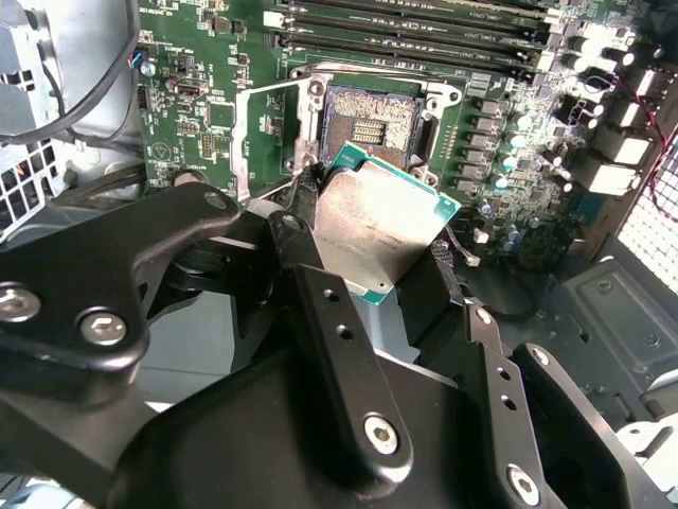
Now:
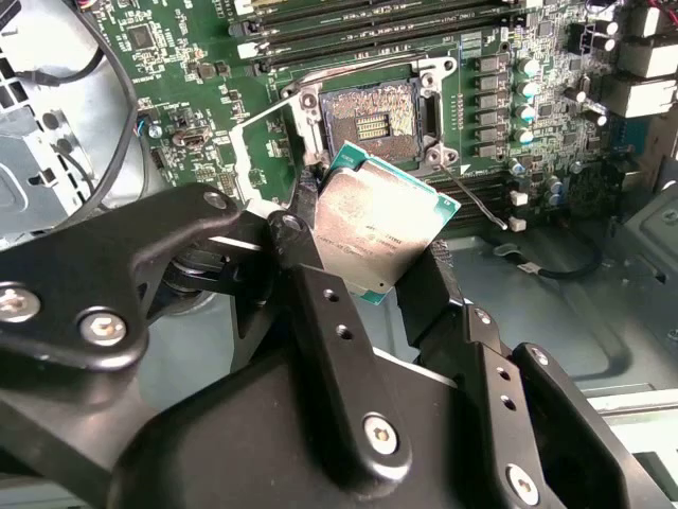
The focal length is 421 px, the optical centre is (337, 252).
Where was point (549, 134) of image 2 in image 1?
[520, 186]
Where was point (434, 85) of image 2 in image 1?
[437, 111]
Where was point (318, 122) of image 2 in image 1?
[318, 111]
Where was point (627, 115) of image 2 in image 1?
[591, 188]
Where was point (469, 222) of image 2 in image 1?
hidden
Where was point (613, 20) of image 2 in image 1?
[600, 104]
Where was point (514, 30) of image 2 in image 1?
[519, 84]
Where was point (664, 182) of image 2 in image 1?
[603, 256]
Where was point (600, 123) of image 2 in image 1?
[565, 189]
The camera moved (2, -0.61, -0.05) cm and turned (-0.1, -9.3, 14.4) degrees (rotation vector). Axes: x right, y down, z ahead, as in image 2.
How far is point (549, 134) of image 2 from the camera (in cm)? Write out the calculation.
Same point in image 1: (520, 186)
Lens distortion: small
With the camera's turn undone = (520, 186) rotated by (0.1, 9.3, -14.4) degrees = (582, 123)
Shift in x = 582 − 549 = 33 px
Pixels from centre = 582 − 337 = 245 px
Depth = (focal length × move right − pixels from centre × move ahead) ÷ shift = (421 × 2 − 245 × (-0.05)) ÷ 33 = (842 − (-12.25)) ÷ 33 = 854.25 ÷ 33 = 25.9 cm
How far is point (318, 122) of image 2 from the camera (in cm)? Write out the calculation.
Same point in image 1: (318, 111)
Lens distortion: small
With the camera's turn undone = (318, 111) rotated by (0.1, 9.3, -14.4) degrees = (351, 111)
Shift in x = 351 − 318 = 33 px
Pixels from centre = 351 − 337 = 14 px
Depth = (focal length × move right − pixels from centre × move ahead) ÷ shift = (421 × 2 − 14 × (-0.05)) ÷ 33 = (842 − (-0.7)) ÷ 33 = 842.7 ÷ 33 = 25.5 cm
